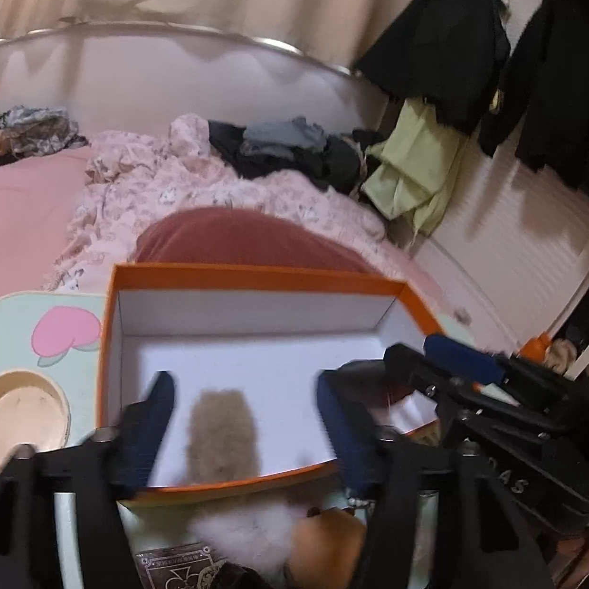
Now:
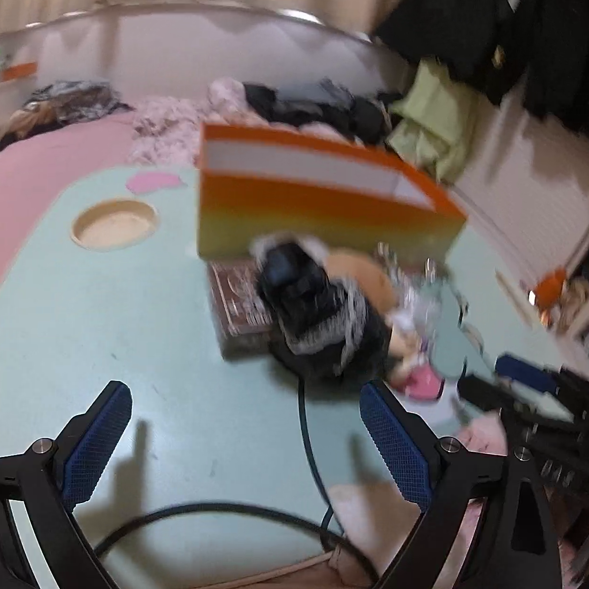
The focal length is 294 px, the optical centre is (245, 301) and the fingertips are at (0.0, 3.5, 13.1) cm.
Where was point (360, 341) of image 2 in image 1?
out of view
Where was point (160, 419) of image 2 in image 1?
out of view
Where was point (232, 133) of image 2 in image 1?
[152, 276]
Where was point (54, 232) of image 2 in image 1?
out of view
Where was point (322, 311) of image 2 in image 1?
out of view
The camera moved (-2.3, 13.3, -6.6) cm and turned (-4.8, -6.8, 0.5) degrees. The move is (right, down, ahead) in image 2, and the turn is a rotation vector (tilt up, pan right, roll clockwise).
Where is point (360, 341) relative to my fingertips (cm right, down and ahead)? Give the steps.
In image 1: out of view, so can't triangulate
Estimated depth ≈ 11.9 cm
Right of the camera ≈ 4.9 cm
Down from the camera ≈ 1.7 cm
Offset = (right, down, depth) - fingertips = (4.9, 1.7, 11.9) - (0.0, 3.5, 13.1) = (4.9, -1.8, -1.2) cm
Between the fingers? no
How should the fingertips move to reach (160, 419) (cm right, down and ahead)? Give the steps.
In image 1: out of view, so can't triangulate
Estimated depth ≈ 12.8 cm
Right of the camera ≈ -4.1 cm
Down from the camera ≈ 5.6 cm
Offset = (right, down, depth) - fingertips = (-4.1, 5.6, 12.8) - (0.0, 3.5, 13.1) = (-4.1, 2.1, -0.3) cm
Between the fingers? no
